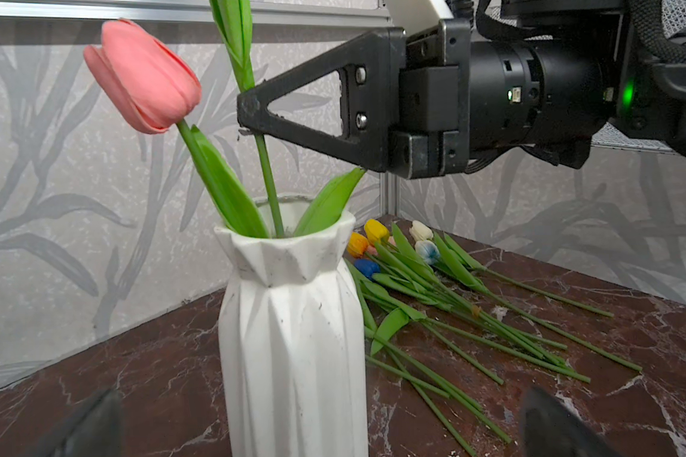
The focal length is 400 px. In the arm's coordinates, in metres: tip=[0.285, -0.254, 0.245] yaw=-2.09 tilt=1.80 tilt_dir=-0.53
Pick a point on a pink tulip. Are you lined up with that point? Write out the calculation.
Pink tulip: pixel (146, 78)
Spot straight below the gripper: below the picture
Error right in the picture ≈ -0.064 m
Error up in the picture ≈ 0.087 m
Picture right, in the arm's axes = (cos(yaw), sin(yaw)) = (cos(-2.09), sin(-2.09)) = (-0.496, -0.868)
Picture up, in the arm's axes = (-sin(yaw), cos(yaw)) = (0.868, -0.496)
Move = error right × picture right + error up × picture up = -0.064 × (-0.496, -0.868) + 0.087 × (0.868, -0.496) = (0.107, 0.012) m
Target = tip + move = (0.285, -0.254) + (0.107, 0.012) = (0.392, -0.242) m
Length of the move = √(0.107² + 0.012²) = 0.108 m
Lined up (within 0.02 m)? 0.108 ≥ 0.02, so no
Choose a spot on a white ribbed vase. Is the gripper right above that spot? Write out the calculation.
White ribbed vase: pixel (293, 352)
Spot straight below the gripper: below the picture
Error right in the picture ≈ -0.012 m
Error up in the picture ≈ 0.086 m
Picture right, in the arm's axes = (cos(yaw), sin(yaw)) = (cos(-2.09), sin(-2.09)) = (-0.496, -0.868)
Picture up, in the arm's axes = (-sin(yaw), cos(yaw)) = (0.868, -0.496)
Move = error right × picture right + error up × picture up = -0.012 × (-0.496, -0.868) + 0.086 × (0.868, -0.496) = (0.081, -0.032) m
Target = tip + move = (0.285, -0.254) + (0.081, -0.032) = (0.366, -0.286) m
Length of the move = √(0.081² + (-0.032)²) = 0.087 m
Lined up (within 0.02 m)? 0.087 ≥ 0.02, so no
